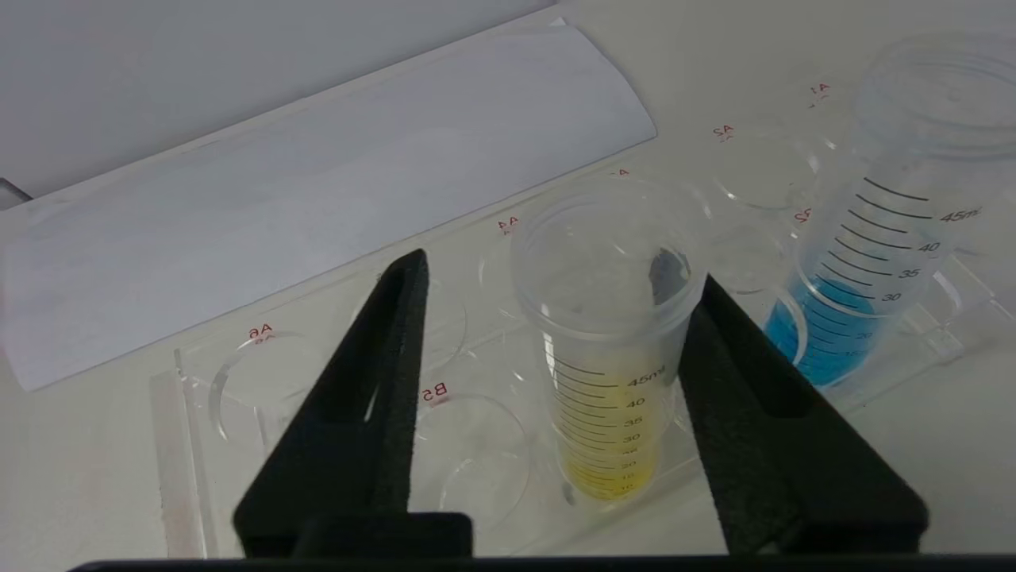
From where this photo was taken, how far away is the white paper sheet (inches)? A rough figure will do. About 9 in from the camera.
